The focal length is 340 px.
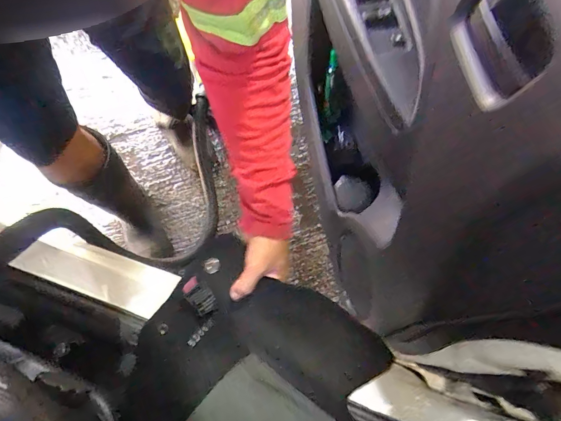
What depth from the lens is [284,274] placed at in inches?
18.82

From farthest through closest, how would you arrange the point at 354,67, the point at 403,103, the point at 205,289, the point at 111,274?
the point at 111,274, the point at 205,289, the point at 354,67, the point at 403,103

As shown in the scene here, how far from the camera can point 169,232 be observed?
39.94 inches

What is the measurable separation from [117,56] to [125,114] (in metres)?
0.716

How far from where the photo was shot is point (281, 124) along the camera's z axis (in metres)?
0.439

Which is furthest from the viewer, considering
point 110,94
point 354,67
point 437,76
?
point 110,94

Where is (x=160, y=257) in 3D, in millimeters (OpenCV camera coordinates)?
(-343, 136, 971)

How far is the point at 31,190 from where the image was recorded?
1000 millimetres

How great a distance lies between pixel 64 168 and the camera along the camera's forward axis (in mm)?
686

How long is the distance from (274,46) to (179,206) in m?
0.752

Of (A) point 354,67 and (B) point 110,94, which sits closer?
(A) point 354,67

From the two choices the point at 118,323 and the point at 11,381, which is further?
the point at 118,323

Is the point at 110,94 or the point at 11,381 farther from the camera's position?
the point at 110,94

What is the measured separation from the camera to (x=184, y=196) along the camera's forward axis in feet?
3.486

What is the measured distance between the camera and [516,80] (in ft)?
0.872

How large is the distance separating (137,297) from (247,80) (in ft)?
1.709

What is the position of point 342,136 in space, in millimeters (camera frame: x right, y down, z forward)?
(113, -135, 634)

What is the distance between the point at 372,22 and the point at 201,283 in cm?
44.1

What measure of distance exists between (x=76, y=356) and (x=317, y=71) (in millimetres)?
686

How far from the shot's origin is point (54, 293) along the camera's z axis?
620 millimetres

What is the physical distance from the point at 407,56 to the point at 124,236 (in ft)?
2.879

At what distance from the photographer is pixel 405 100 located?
0.406m

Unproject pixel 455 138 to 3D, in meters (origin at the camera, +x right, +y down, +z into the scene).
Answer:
(0.170, -0.070, 0.340)
